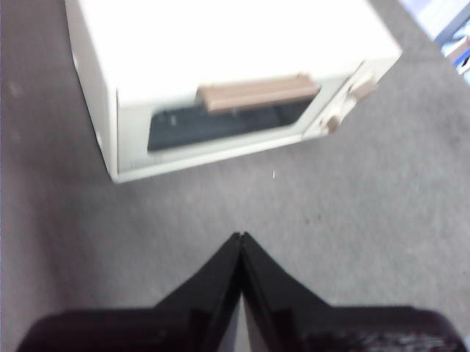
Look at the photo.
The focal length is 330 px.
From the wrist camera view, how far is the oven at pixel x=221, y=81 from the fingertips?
240 mm

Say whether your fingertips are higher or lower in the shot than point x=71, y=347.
higher

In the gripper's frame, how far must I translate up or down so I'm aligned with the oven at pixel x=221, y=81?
up 44 mm

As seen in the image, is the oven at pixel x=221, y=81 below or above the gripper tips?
above

